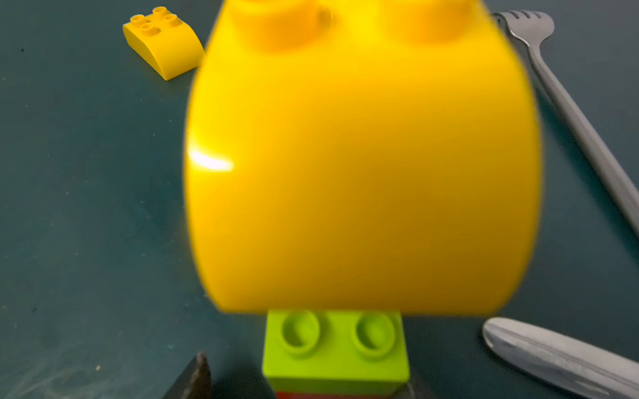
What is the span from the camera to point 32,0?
267mm

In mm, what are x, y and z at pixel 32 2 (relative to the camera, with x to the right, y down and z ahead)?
(-270, -172, 263)

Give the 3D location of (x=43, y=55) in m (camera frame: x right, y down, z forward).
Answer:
(-0.205, -0.100, 0.210)

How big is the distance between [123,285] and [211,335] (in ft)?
0.135

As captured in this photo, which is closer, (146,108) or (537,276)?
(537,276)

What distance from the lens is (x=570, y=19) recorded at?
0.822ft

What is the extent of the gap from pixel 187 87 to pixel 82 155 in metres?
0.072

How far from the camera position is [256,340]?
0.345 ft

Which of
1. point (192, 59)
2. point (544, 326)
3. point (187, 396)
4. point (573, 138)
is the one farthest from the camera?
point (192, 59)

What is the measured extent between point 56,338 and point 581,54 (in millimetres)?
318

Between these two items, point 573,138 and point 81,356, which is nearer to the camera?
point 81,356

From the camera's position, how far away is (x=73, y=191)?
0.139 m

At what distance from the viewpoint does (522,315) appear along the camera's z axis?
4.60 inches

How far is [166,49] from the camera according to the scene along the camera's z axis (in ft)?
0.630

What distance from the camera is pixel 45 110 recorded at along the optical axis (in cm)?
17.4

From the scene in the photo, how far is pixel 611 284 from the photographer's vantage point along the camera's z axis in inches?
4.94

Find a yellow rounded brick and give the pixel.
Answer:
(362,140)

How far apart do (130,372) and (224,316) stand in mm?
33
